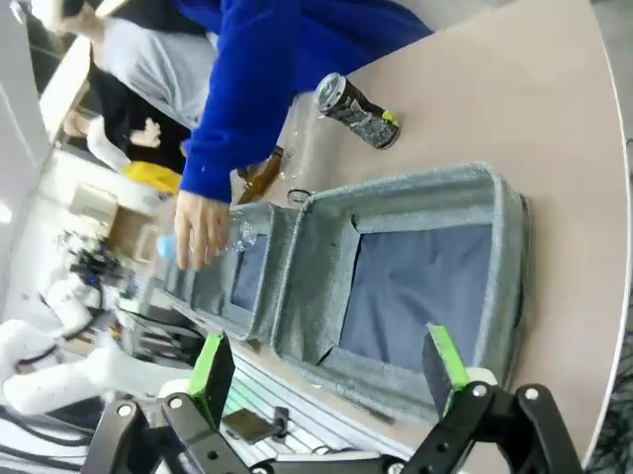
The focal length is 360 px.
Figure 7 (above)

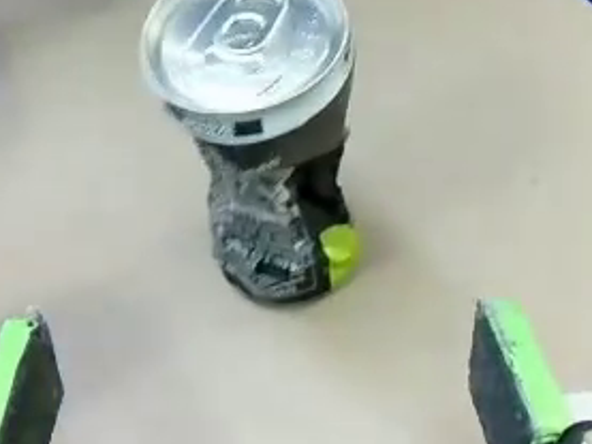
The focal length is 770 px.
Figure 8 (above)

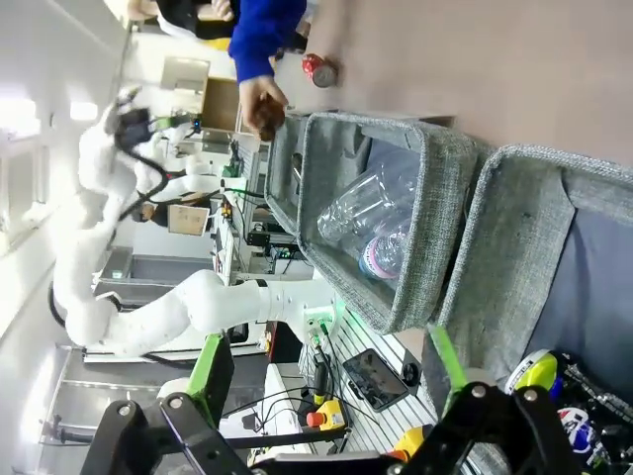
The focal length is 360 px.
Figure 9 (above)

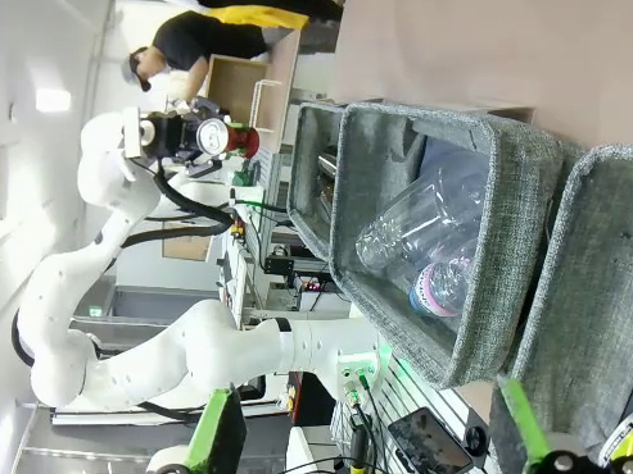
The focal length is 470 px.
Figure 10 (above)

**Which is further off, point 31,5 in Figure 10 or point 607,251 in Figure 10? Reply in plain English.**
Point 31,5 in Figure 10 is more distant.

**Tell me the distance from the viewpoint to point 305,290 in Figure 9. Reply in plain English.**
That's 956 millimetres.

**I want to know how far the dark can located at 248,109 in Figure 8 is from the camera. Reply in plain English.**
Somewhere near 182 millimetres.

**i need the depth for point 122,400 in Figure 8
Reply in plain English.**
It's about 283 millimetres away.

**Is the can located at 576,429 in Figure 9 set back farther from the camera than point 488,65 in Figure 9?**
no

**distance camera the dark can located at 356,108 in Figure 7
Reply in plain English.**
463 millimetres or so.

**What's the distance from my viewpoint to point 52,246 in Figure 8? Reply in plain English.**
Its depth is about 319 millimetres.

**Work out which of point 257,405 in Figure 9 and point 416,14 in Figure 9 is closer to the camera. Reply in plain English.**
Point 416,14 in Figure 9, I think.

